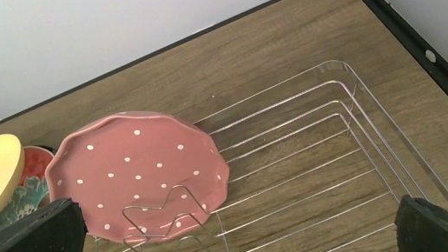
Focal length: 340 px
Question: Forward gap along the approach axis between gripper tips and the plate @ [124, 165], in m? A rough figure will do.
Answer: 0.23 m ahead.

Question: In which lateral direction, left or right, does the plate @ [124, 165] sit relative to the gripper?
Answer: Left, I think.

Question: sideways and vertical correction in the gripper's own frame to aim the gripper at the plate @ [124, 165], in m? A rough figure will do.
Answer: It's 0.12 m left and 0.15 m down in the gripper's frame.

